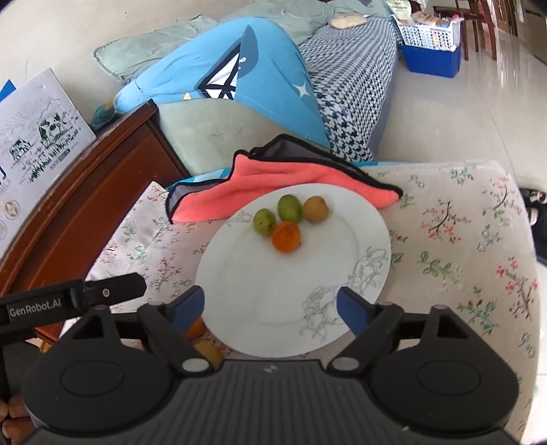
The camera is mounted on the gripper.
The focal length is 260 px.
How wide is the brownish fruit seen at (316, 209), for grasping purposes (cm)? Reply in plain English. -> The true width of the brownish fruit seen at (316, 209) is 2.8 cm.
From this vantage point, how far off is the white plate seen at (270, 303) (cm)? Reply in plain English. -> The camera sees the white plate seen at (270, 303) at a depth of 23.0 cm.
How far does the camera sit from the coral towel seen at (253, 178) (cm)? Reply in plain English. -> Looking through the camera, the coral towel seen at (253, 178) is about 33.2 cm away.
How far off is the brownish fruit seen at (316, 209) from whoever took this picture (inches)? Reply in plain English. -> The distance from the camera to the brownish fruit seen at (316, 209) is 10.3 in.
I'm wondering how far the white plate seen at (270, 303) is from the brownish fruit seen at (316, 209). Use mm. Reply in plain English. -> The brownish fruit seen at (316, 209) and the white plate seen at (270, 303) sit about 106 mm from each other.
